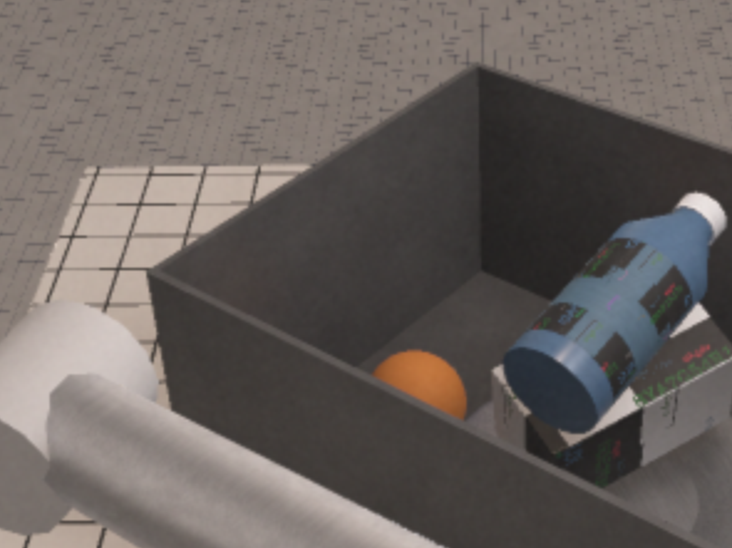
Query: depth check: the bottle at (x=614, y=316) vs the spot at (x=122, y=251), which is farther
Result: spot at (x=122, y=251)
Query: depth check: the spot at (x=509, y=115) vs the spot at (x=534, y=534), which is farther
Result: spot at (x=509, y=115)
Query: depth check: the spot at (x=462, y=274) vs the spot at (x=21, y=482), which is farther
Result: spot at (x=462, y=274)
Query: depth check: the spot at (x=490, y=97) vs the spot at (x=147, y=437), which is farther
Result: spot at (x=490, y=97)
